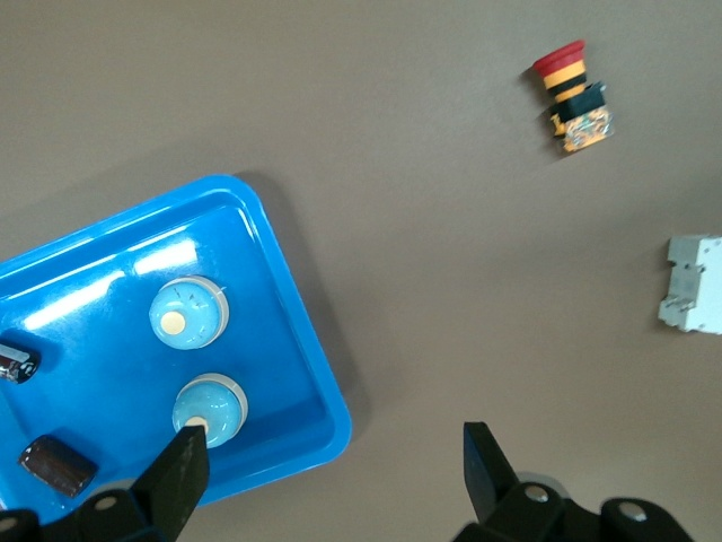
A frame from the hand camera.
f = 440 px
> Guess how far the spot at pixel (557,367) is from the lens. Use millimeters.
I'd say 395 mm.
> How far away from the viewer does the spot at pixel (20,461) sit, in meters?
Maybe 0.390 m.
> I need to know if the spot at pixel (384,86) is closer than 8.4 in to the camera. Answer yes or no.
No.
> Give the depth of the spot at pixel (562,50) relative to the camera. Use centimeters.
Somewhere near 32.5 cm.
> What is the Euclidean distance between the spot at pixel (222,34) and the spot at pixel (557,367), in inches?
About 16.2 in.
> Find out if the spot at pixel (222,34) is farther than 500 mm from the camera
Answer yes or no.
No.
